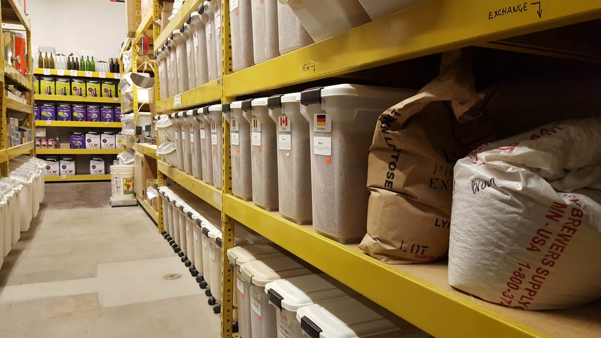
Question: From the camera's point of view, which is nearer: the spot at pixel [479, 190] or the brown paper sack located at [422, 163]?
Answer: That would be the spot at pixel [479, 190].

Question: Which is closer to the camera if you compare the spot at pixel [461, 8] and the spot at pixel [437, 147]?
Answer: The spot at pixel [461, 8], by the look of it.

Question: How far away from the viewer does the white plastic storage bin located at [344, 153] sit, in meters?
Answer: I'd estimate 1.70 m.

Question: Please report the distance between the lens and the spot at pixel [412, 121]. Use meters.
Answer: Roughly 1.50 m.

